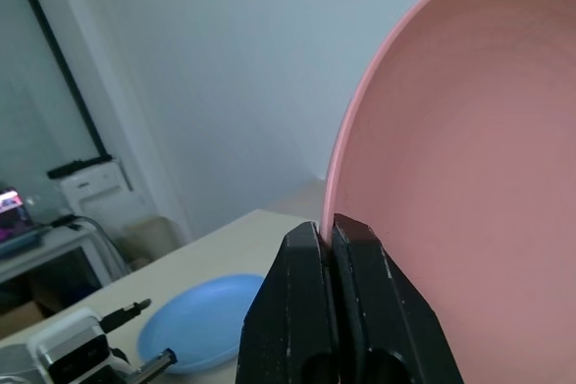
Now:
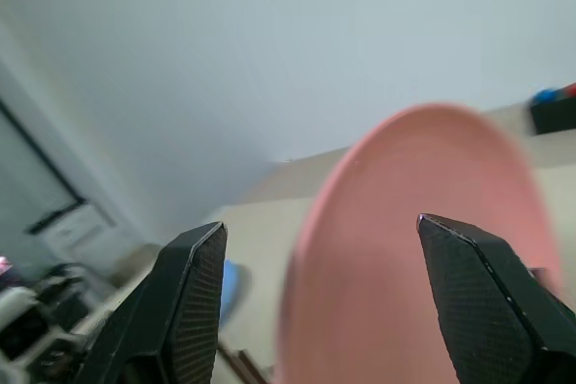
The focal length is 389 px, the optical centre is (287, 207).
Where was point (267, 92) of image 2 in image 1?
[333, 107]
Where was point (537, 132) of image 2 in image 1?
out of view
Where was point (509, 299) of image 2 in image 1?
on the gripper
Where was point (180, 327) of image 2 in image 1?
on the gripper
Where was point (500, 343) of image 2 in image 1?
on the gripper
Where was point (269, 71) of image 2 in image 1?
[342, 86]
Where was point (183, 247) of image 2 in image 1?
on the gripper
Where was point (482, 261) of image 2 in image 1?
on the gripper
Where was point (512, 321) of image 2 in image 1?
on the gripper
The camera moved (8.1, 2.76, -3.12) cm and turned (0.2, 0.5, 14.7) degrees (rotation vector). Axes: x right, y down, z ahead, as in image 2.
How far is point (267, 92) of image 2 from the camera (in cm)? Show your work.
Same point in image 1: (333, 107)
Lens distortion: small
Corrected for the turn = (333, 107) rotated by (-0.2, -0.5, -14.7) degrees = (303, 101)
Shift in x = 303 - 267 = 36 px
Pixels from centre = 303 - 287 = 16 px
Depth = (focal length * move right - pixels from centre * move ahead) / shift = (389 * 8.1 - 16 * (-3.12)) / 36 = (3150.9 - (-49.92)) / 36 = 3200.82 / 36 = 88.9 cm
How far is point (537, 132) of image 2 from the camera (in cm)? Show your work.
Same point in image 1: out of view, so can't triangulate
Depth: about 48.9 cm
